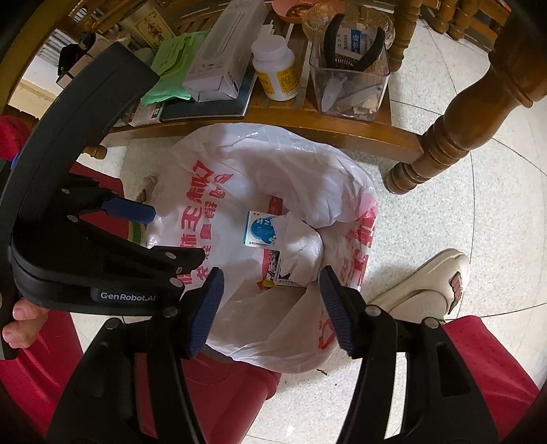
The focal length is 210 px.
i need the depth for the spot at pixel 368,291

36.1cm.

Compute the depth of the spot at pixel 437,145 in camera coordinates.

Depth: 17.4cm.

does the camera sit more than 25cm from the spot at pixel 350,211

No

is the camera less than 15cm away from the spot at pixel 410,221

No

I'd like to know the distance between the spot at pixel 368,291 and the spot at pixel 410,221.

~16.1cm

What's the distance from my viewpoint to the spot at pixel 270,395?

Depth: 29.2cm.

